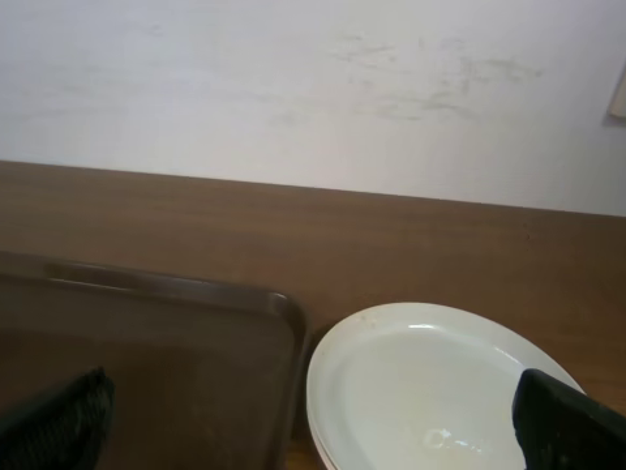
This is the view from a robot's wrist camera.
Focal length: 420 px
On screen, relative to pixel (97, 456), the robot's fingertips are higher.
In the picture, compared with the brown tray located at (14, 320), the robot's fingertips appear lower.
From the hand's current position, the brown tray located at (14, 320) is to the left.
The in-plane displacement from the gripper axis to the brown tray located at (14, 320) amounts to 25 centimeters to the left and 14 centimeters down.
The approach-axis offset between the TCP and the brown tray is 21 centimeters.
